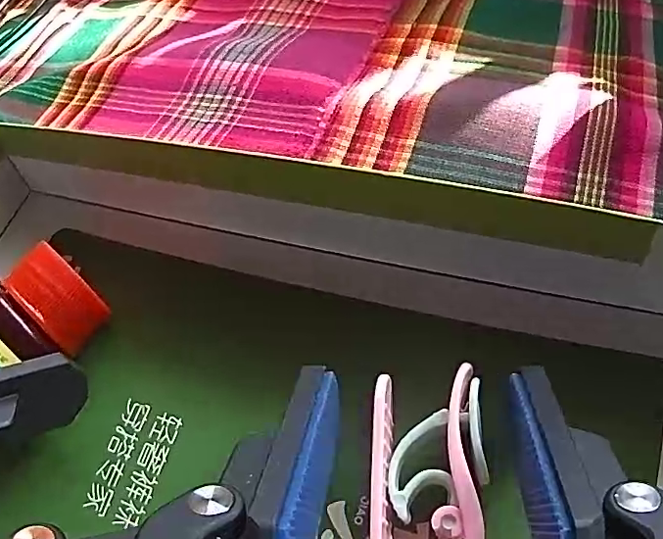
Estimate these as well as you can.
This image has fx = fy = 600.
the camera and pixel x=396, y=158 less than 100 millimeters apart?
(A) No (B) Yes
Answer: A
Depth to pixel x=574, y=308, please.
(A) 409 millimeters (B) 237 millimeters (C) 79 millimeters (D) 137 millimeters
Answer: D
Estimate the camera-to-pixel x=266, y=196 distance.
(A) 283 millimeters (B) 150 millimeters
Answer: B
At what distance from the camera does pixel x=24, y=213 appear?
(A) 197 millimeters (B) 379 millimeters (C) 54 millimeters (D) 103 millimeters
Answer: A
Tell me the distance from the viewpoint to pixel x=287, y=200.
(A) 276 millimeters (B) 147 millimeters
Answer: B
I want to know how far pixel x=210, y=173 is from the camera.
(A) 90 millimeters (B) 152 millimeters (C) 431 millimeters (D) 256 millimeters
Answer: B
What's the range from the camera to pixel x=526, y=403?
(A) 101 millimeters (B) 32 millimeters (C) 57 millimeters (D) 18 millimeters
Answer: A
